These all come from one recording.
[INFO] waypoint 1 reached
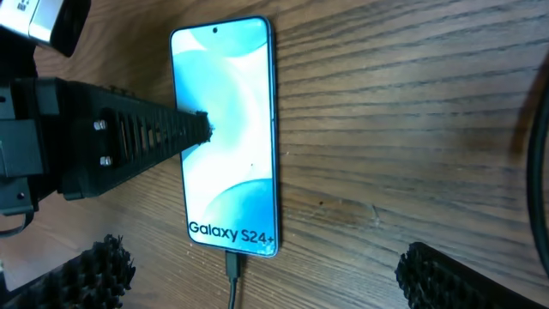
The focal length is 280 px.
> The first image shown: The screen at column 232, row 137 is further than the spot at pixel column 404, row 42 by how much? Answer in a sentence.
The distance from the camera to the screen at column 232, row 137 exceeds that to the spot at pixel column 404, row 42 by 55 mm.
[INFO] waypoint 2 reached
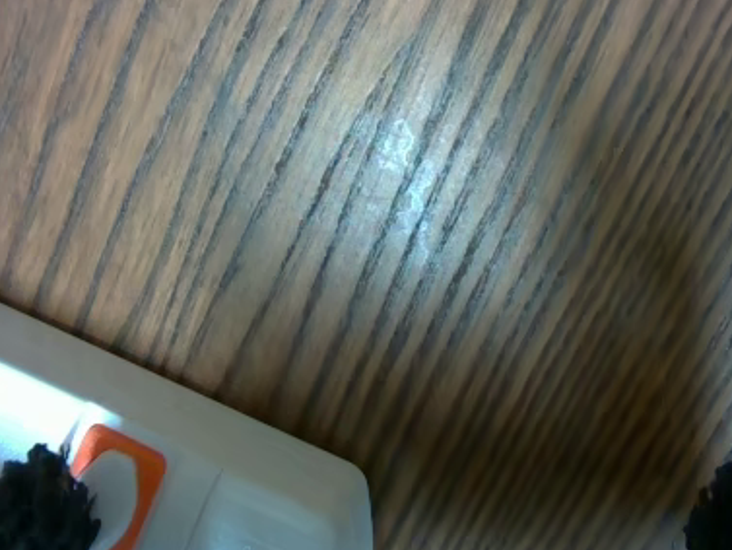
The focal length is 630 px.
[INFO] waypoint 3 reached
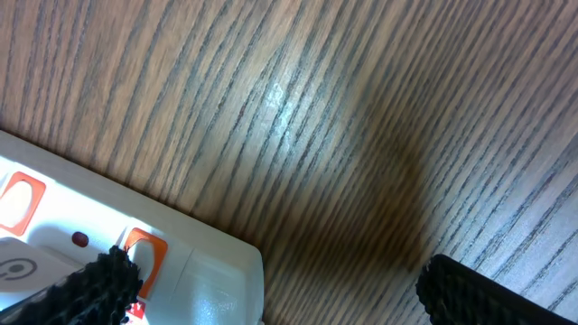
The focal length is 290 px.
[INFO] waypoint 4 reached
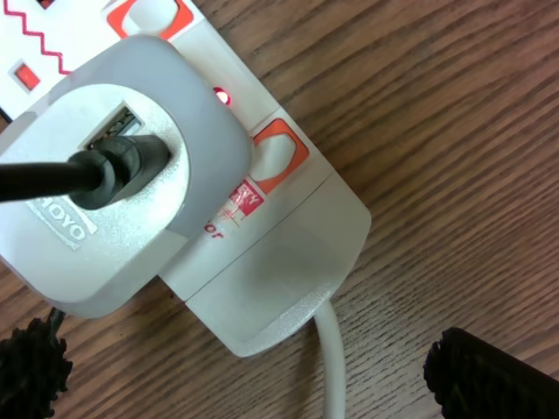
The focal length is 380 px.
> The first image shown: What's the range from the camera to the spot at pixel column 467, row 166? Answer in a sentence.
Seen from the camera, the spot at pixel column 467, row 166 lies at a depth of 132 mm.
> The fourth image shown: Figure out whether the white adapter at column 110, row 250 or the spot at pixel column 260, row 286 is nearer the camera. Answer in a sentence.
Between the white adapter at column 110, row 250 and the spot at pixel column 260, row 286, the nearer to the camera turns out to be the white adapter at column 110, row 250.
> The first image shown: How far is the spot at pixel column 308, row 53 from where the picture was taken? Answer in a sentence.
The distance between the camera and the spot at pixel column 308, row 53 comes out to 164 mm.
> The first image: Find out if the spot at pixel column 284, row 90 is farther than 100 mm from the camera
Yes
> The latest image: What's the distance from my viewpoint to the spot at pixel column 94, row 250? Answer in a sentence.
From the lens, the spot at pixel column 94, row 250 is about 83 mm away.
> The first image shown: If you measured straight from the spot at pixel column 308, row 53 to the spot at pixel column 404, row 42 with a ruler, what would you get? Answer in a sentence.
A string stretched from the spot at pixel column 308, row 53 to the spot at pixel column 404, row 42 would measure 52 mm.
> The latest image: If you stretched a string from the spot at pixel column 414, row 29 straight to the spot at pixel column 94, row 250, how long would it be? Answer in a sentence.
Going straight from the spot at pixel column 414, row 29 to the spot at pixel column 94, row 250 covers 125 mm.
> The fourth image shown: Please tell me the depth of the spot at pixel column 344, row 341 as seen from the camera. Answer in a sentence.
In camera coordinates, the spot at pixel column 344, row 341 has a depth of 153 mm.
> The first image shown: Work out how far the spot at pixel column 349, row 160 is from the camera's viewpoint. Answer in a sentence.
Measured from the camera, the spot at pixel column 349, row 160 is 162 mm away.
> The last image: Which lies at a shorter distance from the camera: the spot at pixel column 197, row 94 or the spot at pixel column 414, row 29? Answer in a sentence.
Looking at the spot at pixel column 197, row 94 and the spot at pixel column 414, row 29, the camera sits closer to the spot at pixel column 197, row 94.
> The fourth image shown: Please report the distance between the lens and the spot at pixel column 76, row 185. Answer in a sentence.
The depth of the spot at pixel column 76, row 185 is 60 mm.
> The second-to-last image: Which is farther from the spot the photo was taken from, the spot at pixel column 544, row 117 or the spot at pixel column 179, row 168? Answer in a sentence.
As for the spot at pixel column 544, row 117 and the spot at pixel column 179, row 168, the farther away is the spot at pixel column 179, row 168.
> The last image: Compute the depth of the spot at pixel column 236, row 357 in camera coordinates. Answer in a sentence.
The camera is separated from the spot at pixel column 236, row 357 by 153 mm.
